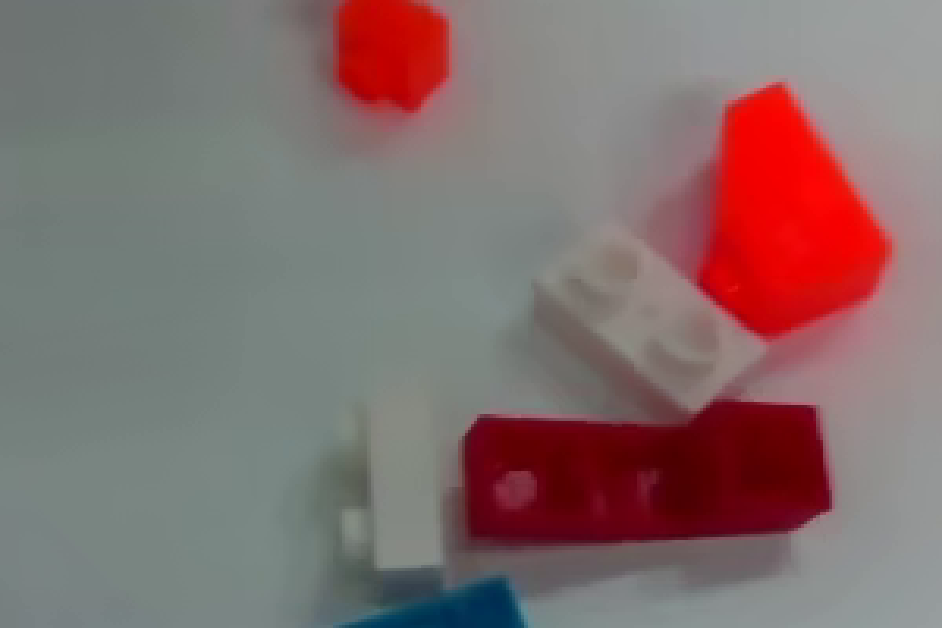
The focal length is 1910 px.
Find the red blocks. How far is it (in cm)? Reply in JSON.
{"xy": [789, 205], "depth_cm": 28.0}
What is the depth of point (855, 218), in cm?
27.7
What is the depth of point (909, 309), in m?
0.285
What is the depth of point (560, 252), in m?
0.296
